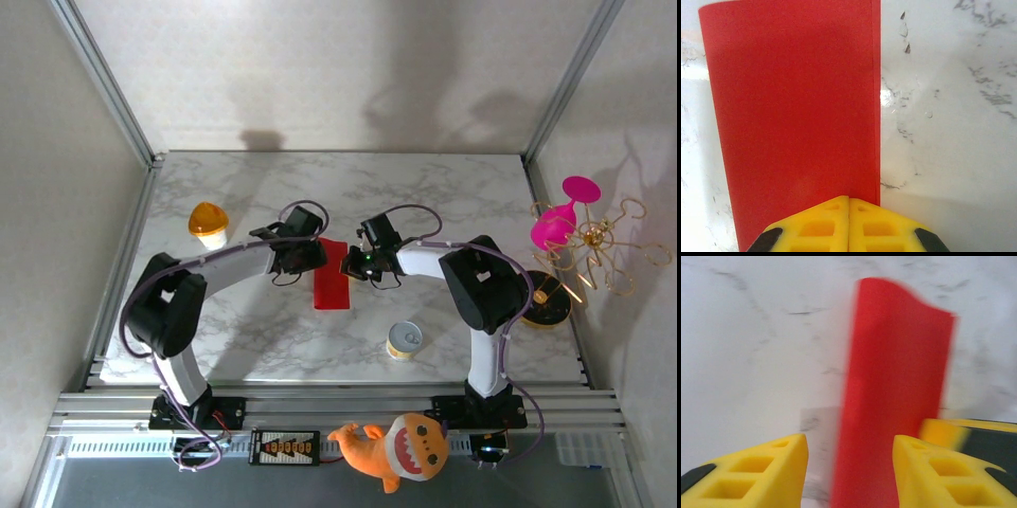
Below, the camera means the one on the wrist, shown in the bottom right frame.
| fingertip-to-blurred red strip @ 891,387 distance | 61 millimetres |
